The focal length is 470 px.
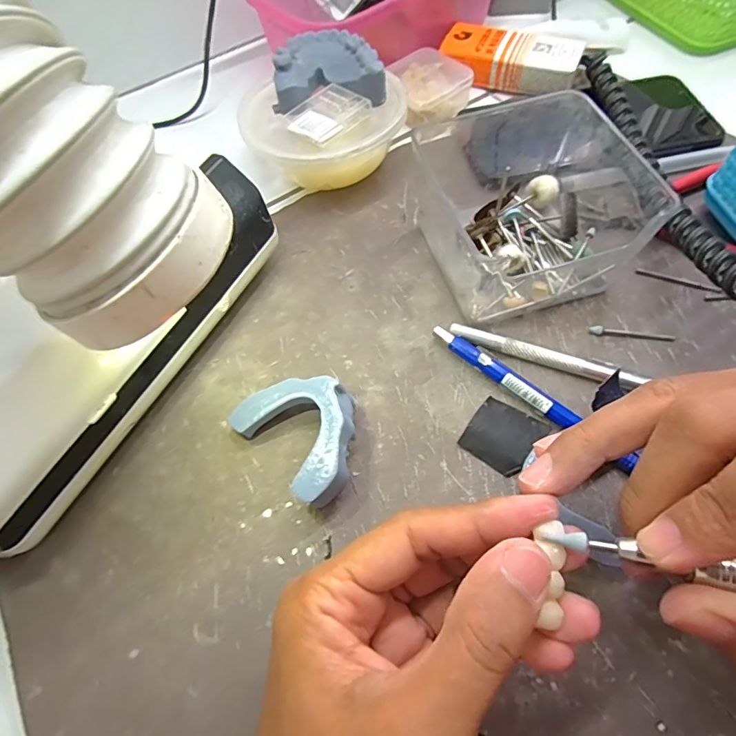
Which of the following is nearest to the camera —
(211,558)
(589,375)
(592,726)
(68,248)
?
(68,248)

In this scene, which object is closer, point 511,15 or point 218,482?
point 218,482

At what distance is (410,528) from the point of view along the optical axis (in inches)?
5.75

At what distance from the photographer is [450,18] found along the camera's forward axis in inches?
14.07

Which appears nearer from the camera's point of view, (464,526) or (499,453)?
(464,526)

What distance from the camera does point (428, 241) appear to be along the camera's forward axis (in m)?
0.28

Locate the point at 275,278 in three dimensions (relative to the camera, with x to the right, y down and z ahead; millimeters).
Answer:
(-55, -53, 276)

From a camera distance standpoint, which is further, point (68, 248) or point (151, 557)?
point (151, 557)

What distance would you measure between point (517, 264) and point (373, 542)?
175 mm

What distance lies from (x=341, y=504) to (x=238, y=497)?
4.8 centimetres

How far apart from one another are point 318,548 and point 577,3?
501mm

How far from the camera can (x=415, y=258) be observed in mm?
277

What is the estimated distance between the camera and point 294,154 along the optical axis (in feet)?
0.88

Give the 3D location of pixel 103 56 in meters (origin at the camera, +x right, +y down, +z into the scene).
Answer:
(-0.254, -0.300, 0.448)

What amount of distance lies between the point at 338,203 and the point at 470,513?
8.93 inches

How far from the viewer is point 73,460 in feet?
0.64

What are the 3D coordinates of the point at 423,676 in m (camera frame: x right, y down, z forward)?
(0.014, 0.076, 0.115)

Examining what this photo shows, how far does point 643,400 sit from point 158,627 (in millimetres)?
201

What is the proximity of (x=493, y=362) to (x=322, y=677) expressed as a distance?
153 mm

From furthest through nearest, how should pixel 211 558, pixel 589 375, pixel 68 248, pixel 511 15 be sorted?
pixel 511 15, pixel 589 375, pixel 211 558, pixel 68 248

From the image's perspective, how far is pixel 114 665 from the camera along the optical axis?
18.5cm

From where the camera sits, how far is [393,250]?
280 mm

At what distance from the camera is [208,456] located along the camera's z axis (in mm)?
226
